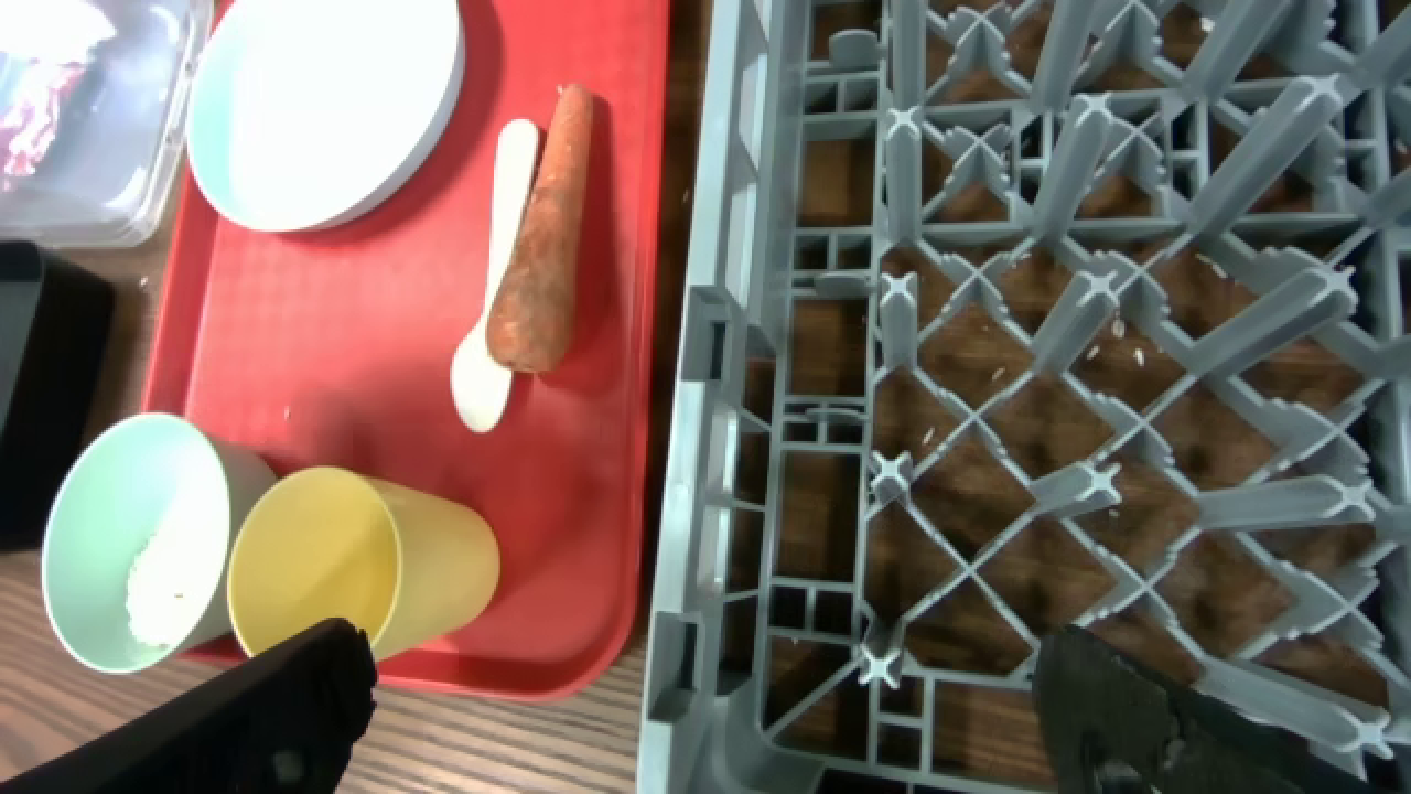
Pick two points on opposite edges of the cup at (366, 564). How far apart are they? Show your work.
Actual size ≈ 10.1 cm
Edges: (233, 560), (499, 569)
Size in the image = √((499 − 233)² + (569 − 560)²) = 266 px
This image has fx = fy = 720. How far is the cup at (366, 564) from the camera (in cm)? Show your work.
Depth = focal length × actual size ÷ size in the image = 720 × 10.1 ÷ 266 = 27.3 cm
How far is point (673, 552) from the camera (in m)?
0.200
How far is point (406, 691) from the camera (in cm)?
32.8
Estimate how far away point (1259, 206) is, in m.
0.260
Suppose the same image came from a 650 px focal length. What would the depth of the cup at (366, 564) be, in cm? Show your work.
Depth = focal length × actual size ÷ size in the image = 650 × 10.1 ÷ 266 = 24.7 cm
